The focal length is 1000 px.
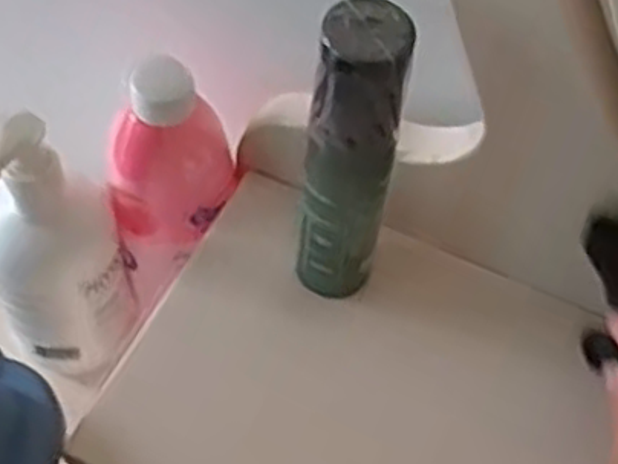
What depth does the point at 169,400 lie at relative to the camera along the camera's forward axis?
455mm

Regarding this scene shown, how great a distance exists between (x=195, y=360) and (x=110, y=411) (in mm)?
45

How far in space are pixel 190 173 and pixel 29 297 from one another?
104 millimetres

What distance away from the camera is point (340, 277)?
1.492ft

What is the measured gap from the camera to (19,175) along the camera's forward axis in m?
0.452

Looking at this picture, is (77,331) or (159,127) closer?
(159,127)

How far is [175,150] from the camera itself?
479mm

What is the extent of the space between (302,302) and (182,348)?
0.196ft

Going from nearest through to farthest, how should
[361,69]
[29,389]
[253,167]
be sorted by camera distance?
1. [361,69]
2. [29,389]
3. [253,167]

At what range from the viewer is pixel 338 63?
1.161 ft

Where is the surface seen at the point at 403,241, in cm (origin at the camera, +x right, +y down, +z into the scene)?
(4.6, 0.4, 48.2)

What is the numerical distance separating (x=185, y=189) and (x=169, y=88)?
0.057 metres

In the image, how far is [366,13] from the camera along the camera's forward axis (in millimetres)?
356

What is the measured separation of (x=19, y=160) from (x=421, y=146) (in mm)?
177

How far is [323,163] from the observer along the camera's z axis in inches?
15.53

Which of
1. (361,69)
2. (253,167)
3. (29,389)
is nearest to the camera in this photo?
(361,69)

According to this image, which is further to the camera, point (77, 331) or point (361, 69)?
point (77, 331)

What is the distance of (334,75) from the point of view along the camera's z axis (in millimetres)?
358

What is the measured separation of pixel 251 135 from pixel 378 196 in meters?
0.106

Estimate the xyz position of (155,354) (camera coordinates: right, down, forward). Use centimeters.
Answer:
(-7.1, 5.6, 46.1)

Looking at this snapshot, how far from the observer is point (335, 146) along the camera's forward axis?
1.251ft

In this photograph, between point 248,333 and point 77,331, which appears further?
point 77,331

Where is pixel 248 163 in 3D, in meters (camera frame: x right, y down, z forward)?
(-0.031, -0.035, 0.513)
